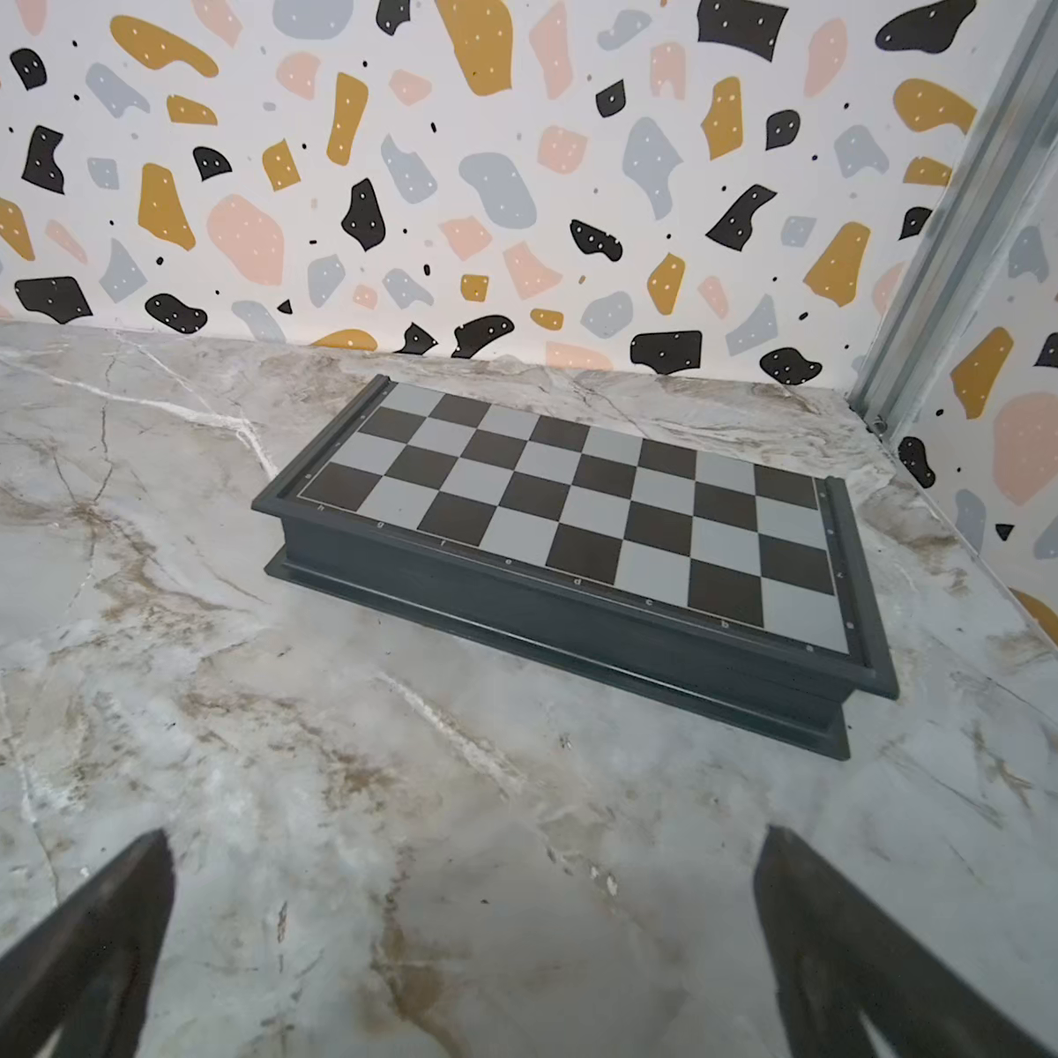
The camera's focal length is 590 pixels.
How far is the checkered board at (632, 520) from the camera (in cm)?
25.6
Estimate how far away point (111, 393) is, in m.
0.383
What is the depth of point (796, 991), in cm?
8.5
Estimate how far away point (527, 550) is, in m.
0.239
